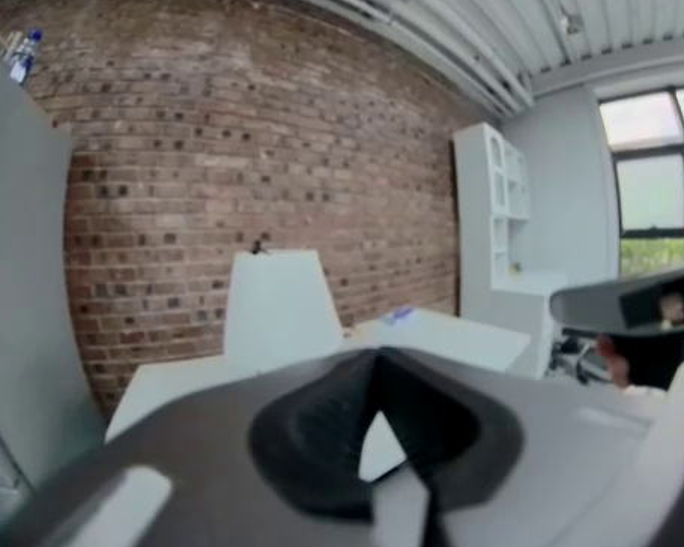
[request] Find the depth of the point at [399, 215].
[reply] 1.264 metres
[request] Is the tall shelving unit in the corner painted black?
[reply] No, the shelving unit is white.
[request] Find the depth of the spot at [281, 307].
[reply] 0.362 metres
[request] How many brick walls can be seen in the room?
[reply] There is one brick wall.
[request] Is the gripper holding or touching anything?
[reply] Nothing that can be seen
